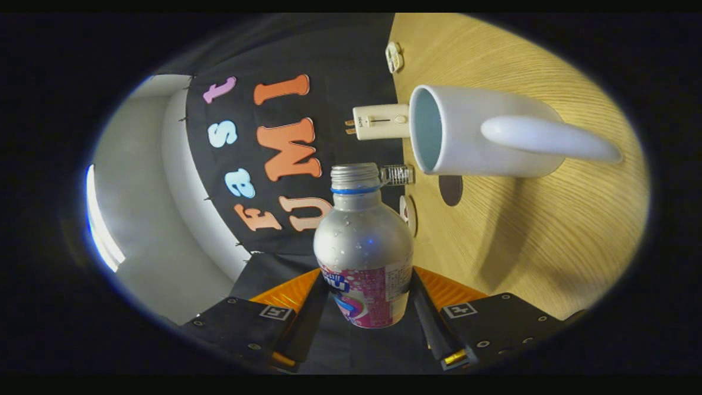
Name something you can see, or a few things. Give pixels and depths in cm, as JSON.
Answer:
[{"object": "bottle", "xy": [363, 247], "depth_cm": 9.9}]

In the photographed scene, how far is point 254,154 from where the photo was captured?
995mm

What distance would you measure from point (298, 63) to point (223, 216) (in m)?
1.396

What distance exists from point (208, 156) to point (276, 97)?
0.657 m

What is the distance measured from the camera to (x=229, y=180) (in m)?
1.127

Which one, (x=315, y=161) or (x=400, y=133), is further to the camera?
(x=315, y=161)

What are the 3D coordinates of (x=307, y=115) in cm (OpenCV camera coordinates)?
(-21.4, -45.1, 84.0)

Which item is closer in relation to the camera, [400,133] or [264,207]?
[400,133]

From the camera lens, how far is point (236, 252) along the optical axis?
1.818 meters

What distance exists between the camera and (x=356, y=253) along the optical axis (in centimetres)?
9.8

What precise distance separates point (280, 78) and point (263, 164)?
0.565 meters

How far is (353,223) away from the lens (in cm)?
10.4

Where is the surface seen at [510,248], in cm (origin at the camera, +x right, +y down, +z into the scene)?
(16.2, 5.9, 14.1)

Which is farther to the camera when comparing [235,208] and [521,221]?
[235,208]

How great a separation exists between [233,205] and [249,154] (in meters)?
0.551

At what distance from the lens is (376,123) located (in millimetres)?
524

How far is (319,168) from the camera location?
1.050m

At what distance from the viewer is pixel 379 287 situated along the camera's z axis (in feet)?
0.340
